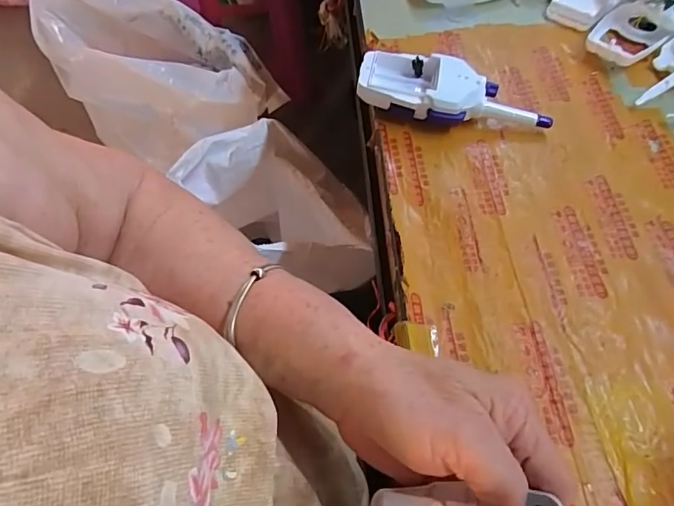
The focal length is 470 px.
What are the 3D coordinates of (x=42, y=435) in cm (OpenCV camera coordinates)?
(-8.8, 5.4, 14.2)

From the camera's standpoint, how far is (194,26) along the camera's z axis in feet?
3.076

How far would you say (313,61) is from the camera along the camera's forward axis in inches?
47.91

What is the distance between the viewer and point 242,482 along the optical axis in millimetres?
216

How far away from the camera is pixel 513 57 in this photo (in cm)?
47.5

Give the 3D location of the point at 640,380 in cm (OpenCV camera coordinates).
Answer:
(19.4, 8.1, 30.3)

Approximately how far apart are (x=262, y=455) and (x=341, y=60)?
1.127 meters

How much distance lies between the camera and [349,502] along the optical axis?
0.278 metres

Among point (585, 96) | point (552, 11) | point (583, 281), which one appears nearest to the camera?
point (583, 281)

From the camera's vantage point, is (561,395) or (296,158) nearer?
(561,395)

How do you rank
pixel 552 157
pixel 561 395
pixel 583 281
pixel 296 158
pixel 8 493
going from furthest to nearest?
pixel 296 158 → pixel 552 157 → pixel 583 281 → pixel 561 395 → pixel 8 493

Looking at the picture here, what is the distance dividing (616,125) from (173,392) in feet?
1.413

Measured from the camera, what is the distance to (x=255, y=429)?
22.5 cm

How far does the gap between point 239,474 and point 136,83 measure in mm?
825

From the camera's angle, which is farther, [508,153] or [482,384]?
[508,153]

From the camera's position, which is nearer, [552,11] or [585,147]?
[585,147]

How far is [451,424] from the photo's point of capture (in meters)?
0.199

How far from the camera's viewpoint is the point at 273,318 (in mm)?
247

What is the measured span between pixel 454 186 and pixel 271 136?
0.373 meters

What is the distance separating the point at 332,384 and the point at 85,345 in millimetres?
111

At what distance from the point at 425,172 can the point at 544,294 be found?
0.137 meters

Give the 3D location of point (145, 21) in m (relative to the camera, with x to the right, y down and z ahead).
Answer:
(-0.383, -0.464, 0.950)

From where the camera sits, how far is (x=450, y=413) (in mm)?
202
